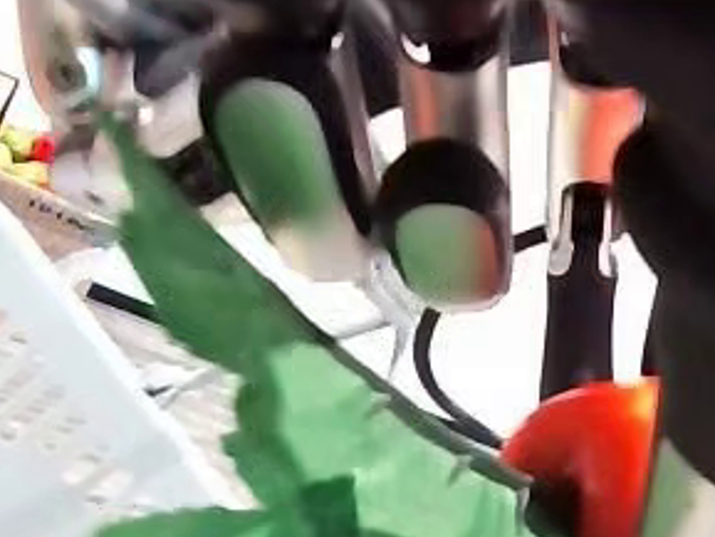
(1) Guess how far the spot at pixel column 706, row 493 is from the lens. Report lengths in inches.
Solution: 2.6 inches
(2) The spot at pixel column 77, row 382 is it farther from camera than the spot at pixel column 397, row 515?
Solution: yes
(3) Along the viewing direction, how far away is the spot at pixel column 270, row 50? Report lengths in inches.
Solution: 4.5 inches
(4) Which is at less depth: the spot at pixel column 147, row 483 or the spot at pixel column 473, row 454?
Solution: the spot at pixel column 473, row 454
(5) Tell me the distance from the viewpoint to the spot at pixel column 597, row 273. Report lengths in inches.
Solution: 6.0 inches
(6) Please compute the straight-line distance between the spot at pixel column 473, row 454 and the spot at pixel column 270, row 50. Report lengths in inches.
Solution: 2.4 inches
